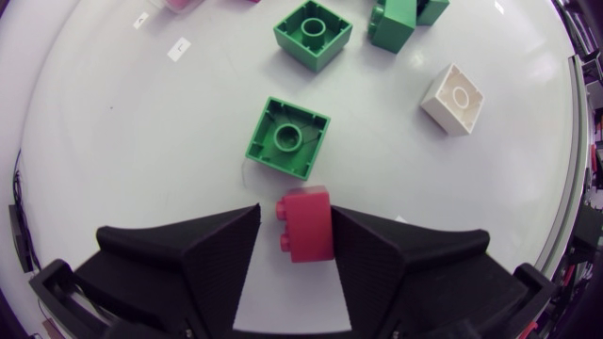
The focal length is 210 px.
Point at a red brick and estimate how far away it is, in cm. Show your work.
Pixel: (306, 226)
Endpoints: (285, 227), (331, 222)
Size in pixels = sqrt((331 - 285)**2 + (227 - 222)**2) = 46 px
True size ~ 2.0 cm
Depth = focal length * true size / size in pixels = 210 * 2.0 / 46 = 9.1 cm
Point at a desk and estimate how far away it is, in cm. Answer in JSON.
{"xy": [132, 151], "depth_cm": 13.2}
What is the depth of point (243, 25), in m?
0.13
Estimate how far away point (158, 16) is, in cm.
13.9
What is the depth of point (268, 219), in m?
0.12
